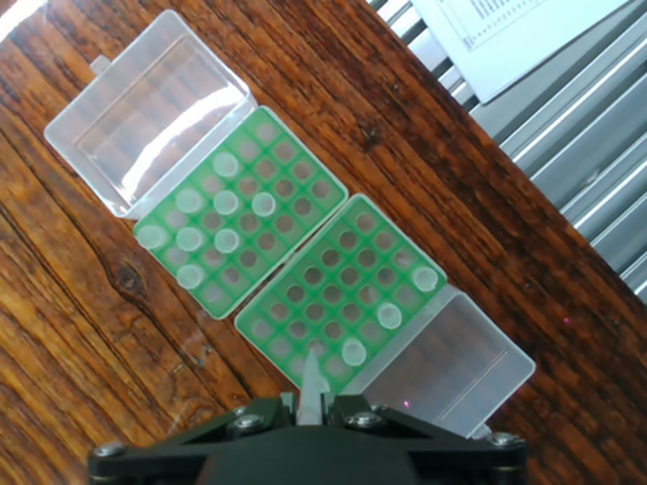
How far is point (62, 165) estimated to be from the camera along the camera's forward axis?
53.7 cm

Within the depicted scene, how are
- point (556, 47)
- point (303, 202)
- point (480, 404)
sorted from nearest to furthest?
1. point (303, 202)
2. point (480, 404)
3. point (556, 47)

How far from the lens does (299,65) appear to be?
1.751 ft

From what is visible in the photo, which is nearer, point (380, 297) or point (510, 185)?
point (380, 297)

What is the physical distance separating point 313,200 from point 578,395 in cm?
31.9

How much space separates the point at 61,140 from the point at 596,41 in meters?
0.449

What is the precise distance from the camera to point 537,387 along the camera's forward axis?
54.6cm

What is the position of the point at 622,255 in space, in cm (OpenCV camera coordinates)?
(26.5, 1.1, 54.5)

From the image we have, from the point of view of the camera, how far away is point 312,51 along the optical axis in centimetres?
53.3

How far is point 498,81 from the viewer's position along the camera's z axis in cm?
53.5

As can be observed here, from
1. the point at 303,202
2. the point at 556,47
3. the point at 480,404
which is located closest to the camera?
the point at 303,202

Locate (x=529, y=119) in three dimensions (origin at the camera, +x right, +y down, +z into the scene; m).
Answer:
(0.181, -0.109, 0.539)

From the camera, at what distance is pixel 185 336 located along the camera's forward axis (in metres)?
0.543

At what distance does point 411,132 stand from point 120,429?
369mm

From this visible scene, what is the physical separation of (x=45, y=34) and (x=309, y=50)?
23.1 cm

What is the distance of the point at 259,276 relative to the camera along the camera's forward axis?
1.329ft

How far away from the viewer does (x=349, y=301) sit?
1.328 ft

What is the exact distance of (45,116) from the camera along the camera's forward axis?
0.534 meters

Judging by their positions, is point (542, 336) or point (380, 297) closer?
point (380, 297)

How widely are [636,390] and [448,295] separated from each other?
0.833 feet

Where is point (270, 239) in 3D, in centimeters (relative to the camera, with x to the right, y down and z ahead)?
(-3.5, -0.2, 40.4)

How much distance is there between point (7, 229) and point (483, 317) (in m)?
0.411

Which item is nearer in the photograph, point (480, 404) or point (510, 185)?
point (480, 404)
